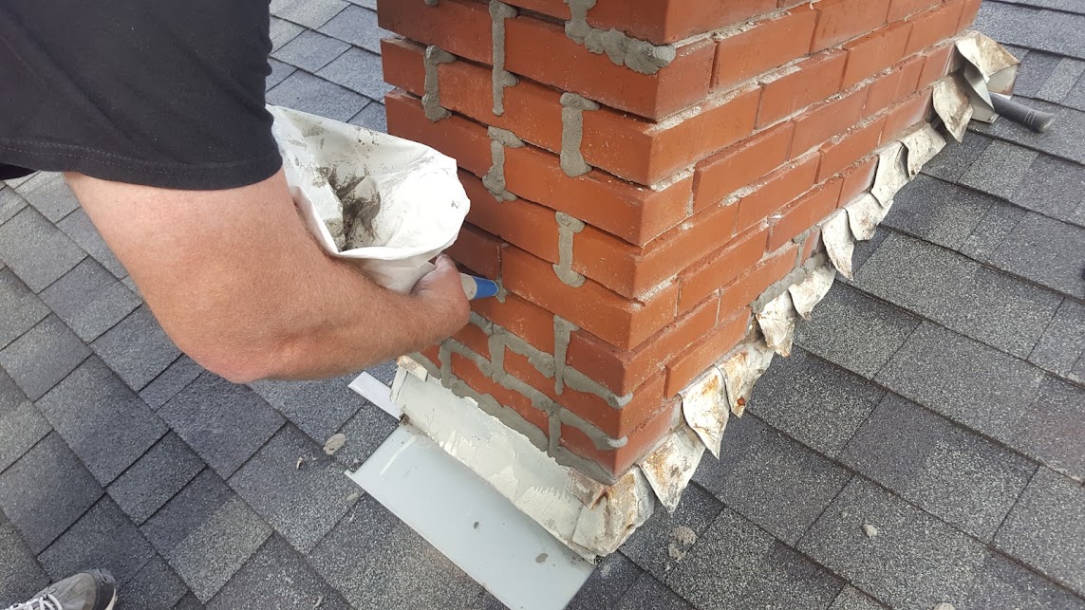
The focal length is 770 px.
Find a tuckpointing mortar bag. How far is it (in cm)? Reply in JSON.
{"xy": [370, 195], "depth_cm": 83.9}
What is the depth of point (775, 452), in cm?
105.8
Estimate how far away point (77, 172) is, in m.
0.602
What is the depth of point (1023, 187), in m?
1.238
